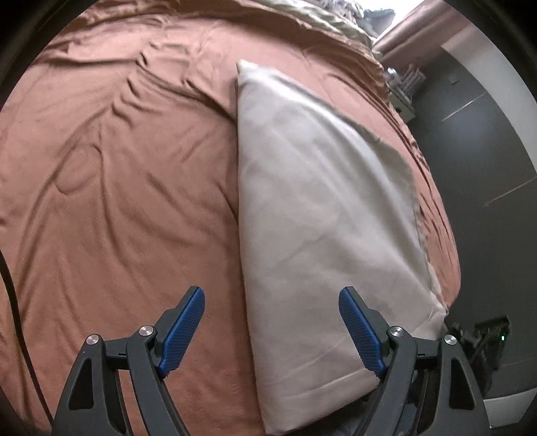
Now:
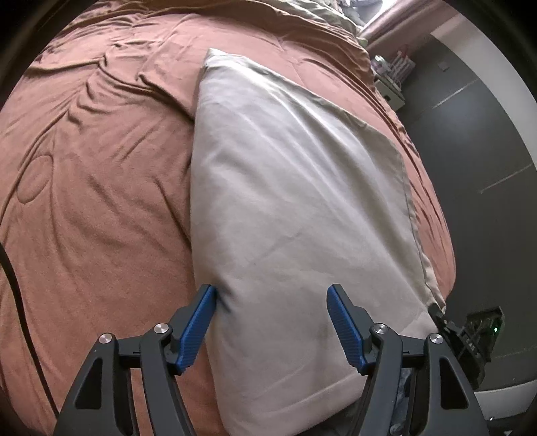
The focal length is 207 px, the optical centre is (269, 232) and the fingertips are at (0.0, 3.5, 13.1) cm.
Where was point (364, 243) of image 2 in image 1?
[380, 247]
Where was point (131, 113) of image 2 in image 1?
[183, 116]
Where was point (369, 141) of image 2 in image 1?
[383, 155]
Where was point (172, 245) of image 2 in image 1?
[235, 245]
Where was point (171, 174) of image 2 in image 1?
[231, 179]
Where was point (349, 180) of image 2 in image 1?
[367, 191]
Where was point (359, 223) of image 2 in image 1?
[375, 230]
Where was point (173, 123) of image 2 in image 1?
[227, 130]
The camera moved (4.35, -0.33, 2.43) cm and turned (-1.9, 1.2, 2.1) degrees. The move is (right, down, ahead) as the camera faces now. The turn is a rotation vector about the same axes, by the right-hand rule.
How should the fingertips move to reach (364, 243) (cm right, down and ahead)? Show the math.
Match in image 1: (380, 247)
Lens distortion: too large to triangulate
Depth: about 17.2 cm
Right of the camera: about 8.5 cm
Down from the camera: about 1.0 cm
From the fingertips = (right, down, depth) - fingertips = (8.5, 1.0, 17.2) - (0.0, 3.5, 13.1) = (8.5, -2.5, 4.1) cm
Between the fingers? no
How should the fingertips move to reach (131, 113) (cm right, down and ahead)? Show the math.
Match in image 1: (183, 116)
Lens distortion: too large to triangulate
Depth: about 15.1 cm
Right of the camera: about -14.4 cm
Down from the camera: about -12.4 cm
From the fingertips = (right, down, depth) - fingertips = (-14.4, -12.4, 15.1) - (0.0, 3.5, 13.1) = (-14.4, -15.9, 2.0) cm
Between the fingers? no
